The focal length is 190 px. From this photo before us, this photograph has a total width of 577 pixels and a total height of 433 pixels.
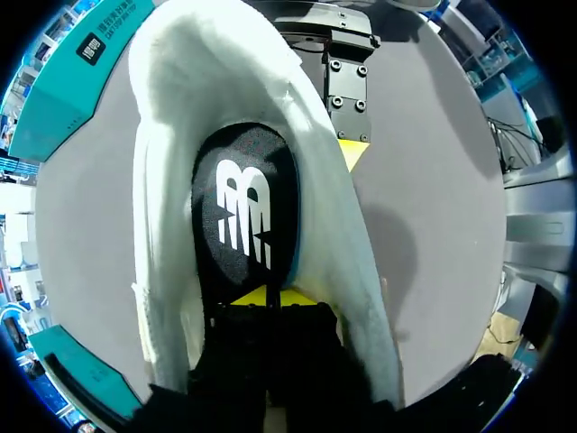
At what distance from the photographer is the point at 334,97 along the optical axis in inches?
2.89

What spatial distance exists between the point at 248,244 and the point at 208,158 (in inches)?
2.15

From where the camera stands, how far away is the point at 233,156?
0.332ft

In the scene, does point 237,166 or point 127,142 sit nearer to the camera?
point 237,166

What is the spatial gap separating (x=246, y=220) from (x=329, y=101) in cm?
7.6

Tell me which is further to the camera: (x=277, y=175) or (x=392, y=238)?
(x=392, y=238)

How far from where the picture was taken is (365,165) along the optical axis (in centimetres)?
13.5

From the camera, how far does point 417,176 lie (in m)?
0.133

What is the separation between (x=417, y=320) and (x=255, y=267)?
167 mm

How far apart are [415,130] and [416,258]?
11.7cm

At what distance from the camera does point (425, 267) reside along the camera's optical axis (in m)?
0.132

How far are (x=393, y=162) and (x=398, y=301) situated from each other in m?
0.119

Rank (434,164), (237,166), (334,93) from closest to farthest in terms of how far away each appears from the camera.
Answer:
1. (334,93)
2. (237,166)
3. (434,164)

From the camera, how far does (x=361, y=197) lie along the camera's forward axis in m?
0.135

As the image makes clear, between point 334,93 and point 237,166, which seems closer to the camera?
point 334,93

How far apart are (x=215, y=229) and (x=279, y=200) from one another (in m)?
0.041

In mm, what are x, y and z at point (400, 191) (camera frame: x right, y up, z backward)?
(97, 20, -134)

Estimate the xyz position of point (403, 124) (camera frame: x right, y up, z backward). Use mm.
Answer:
(111, 84, -134)

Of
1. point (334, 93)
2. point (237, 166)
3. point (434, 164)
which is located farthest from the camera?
point (434, 164)

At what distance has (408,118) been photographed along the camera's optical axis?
134mm

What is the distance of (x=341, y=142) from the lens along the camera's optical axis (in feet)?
0.255

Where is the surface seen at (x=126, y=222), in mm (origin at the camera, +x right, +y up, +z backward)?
(-150, -6, -140)

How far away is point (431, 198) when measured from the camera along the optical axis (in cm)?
13.2
